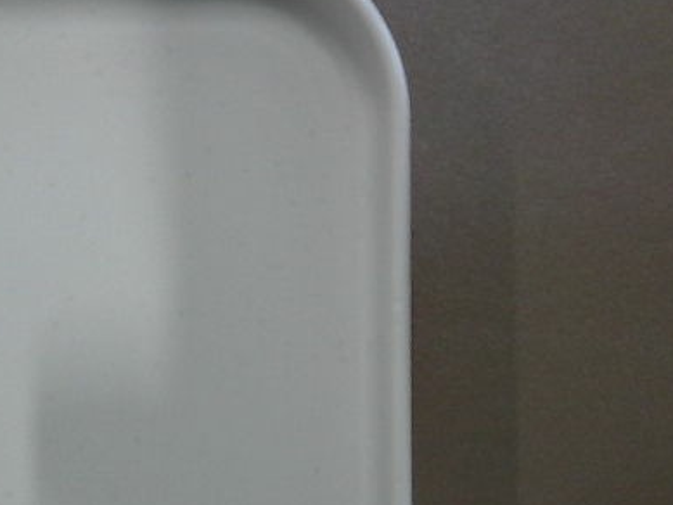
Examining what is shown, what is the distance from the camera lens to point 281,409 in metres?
0.15

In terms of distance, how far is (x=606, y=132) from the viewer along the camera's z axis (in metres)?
0.15

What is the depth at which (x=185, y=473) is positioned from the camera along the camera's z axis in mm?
153

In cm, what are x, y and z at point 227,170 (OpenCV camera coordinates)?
(-2.1, -1.6, 15.2)

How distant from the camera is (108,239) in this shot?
0.500 ft

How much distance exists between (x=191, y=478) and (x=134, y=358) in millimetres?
25

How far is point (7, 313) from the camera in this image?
0.503ft

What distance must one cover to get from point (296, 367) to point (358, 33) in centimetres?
6.4

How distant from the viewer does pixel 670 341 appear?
0.487 feet

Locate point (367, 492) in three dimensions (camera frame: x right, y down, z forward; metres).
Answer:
(0.006, 0.045, 0.152)

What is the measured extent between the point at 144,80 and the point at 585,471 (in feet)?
0.36

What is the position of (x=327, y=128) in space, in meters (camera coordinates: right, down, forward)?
(-0.002, -0.023, 0.151)

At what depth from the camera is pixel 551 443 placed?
0.492 ft

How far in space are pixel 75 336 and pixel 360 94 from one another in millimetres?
71

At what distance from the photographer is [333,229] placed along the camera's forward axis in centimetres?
15.2

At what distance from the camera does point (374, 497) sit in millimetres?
152

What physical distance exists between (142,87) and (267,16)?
1.07 inches

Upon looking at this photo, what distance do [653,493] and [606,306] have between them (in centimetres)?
3.6
